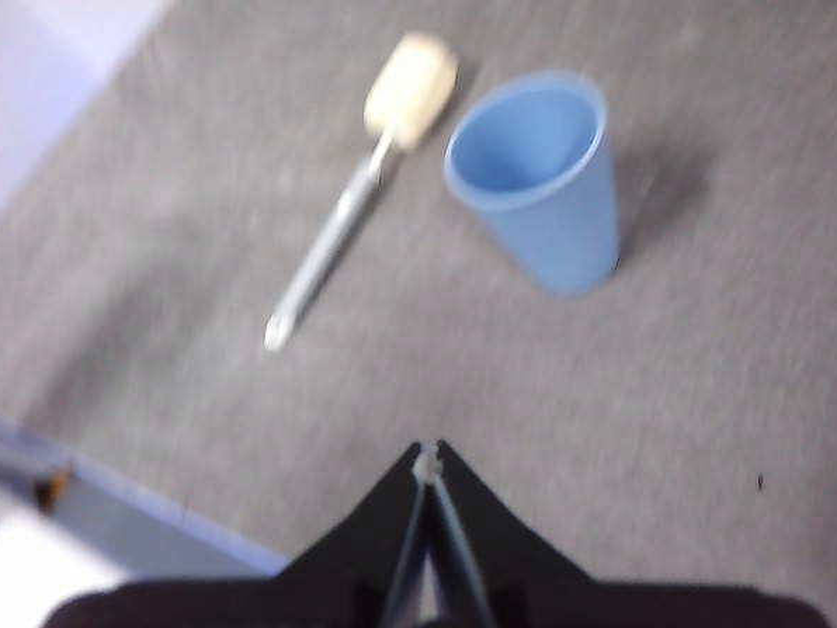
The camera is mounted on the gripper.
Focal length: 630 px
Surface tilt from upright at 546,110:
10 deg
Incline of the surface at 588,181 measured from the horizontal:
87 deg
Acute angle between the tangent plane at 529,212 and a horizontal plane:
82 deg
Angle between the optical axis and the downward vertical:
41 deg
